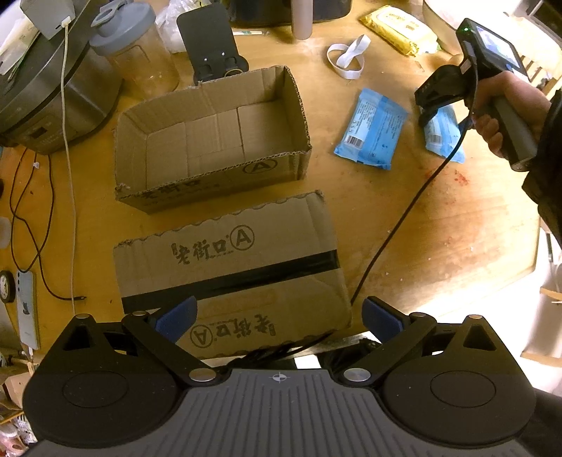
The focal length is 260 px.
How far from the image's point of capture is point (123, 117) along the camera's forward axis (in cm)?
27.7

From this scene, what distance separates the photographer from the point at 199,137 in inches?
13.29

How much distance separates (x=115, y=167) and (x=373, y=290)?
353 mm

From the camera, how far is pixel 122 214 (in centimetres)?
33.2

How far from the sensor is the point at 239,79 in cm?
28.3

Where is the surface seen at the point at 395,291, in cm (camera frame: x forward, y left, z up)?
(30.8, -15.1, -7.1)

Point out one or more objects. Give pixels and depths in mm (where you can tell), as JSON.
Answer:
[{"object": "shaker bottle", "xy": [137, 52], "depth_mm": 230}, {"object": "cooker", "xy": [46, 91]}, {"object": "closed cardboard box", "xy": [228, 260], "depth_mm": 233}]

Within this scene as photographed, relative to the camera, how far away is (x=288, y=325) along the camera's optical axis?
0.740ft

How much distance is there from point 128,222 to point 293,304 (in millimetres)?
264

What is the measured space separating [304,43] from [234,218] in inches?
13.94

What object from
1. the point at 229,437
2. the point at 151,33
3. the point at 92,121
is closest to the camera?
the point at 229,437

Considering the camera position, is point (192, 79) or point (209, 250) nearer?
point (209, 250)

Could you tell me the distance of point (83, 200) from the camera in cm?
33.8

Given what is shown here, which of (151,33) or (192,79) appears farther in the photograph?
(192,79)

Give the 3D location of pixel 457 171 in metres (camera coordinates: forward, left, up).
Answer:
(0.324, -0.277, 0.102)

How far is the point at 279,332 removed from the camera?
0.739ft

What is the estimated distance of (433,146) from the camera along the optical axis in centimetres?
31.3

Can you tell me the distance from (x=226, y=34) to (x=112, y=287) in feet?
1.261
